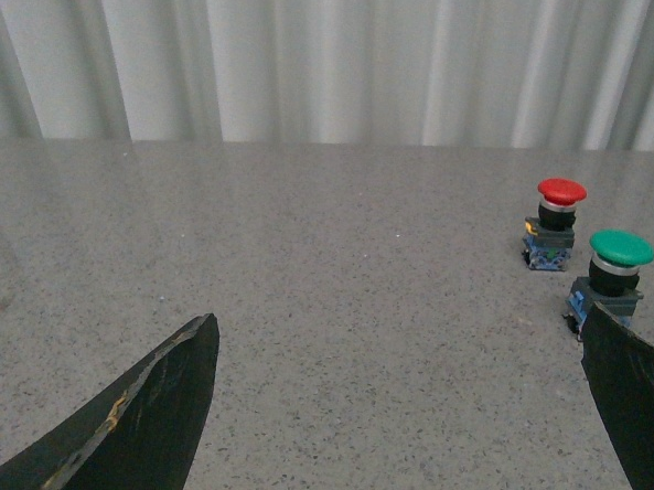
Would the green-capped button at (620, 249) remain out ahead of the end effector after it moves 10 cm forward? True or false? -> True.
Is the gripper currently to the right of the green-capped button at (620, 249), so that it must move left? True or false? -> False.
